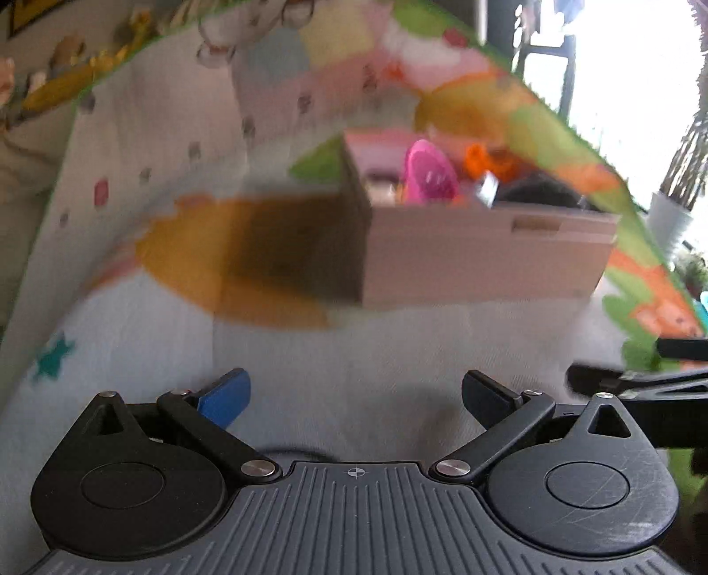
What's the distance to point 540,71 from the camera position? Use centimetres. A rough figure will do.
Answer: 218 cm
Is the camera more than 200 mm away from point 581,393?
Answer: no
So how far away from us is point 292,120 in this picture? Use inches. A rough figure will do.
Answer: 18 in
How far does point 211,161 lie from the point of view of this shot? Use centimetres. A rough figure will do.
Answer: 47 cm
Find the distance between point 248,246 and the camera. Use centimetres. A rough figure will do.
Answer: 25 cm
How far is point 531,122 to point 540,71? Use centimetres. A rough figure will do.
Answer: 288 cm
